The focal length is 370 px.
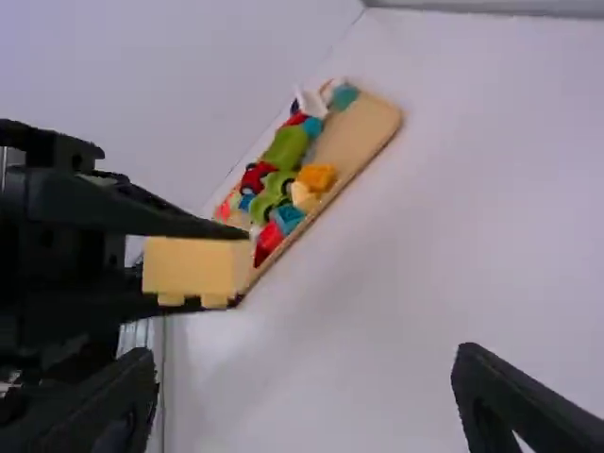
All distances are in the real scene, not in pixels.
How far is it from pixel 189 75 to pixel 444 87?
0.486m

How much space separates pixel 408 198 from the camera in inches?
15.95

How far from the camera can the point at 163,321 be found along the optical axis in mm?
657

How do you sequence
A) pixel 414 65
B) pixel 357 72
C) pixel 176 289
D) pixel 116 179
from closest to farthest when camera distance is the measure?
pixel 176 289
pixel 116 179
pixel 414 65
pixel 357 72

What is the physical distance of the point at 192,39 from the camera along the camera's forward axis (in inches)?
26.91

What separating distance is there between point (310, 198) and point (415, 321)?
22.8cm

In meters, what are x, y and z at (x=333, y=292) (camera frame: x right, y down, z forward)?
(0.034, 0.068, 0.415)

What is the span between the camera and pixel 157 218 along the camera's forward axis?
5.62 inches

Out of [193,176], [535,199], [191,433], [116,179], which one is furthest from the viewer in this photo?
[193,176]

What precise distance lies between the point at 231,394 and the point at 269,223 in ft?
0.773

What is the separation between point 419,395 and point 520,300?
0.106 m

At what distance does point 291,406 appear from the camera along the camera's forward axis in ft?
1.235

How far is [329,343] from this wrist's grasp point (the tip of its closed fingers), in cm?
29.9

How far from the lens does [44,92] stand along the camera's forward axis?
2.134 feet

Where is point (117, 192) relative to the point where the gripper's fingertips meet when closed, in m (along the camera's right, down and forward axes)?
(-0.072, -0.050, 0.047)

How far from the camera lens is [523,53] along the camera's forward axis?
39.2 centimetres

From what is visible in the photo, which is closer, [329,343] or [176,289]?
[176,289]

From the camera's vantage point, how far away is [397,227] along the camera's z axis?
0.394 m

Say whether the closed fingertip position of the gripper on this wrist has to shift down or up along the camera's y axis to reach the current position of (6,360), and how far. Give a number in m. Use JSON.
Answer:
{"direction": "down", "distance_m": 0.018}

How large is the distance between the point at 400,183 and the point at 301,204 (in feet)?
0.444

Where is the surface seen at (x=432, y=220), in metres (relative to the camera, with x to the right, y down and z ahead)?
(0.128, -0.010, 0.366)

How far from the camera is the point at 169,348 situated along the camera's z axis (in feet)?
2.051

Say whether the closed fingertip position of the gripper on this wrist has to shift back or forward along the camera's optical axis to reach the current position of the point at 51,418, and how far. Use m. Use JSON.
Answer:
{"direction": "back", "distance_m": 0.034}

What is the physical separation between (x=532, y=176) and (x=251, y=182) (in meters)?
0.449

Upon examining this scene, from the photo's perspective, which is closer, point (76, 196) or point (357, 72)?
point (76, 196)

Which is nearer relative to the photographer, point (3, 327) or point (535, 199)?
point (3, 327)

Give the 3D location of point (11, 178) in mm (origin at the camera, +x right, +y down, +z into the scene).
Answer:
(-106, -19, 134)
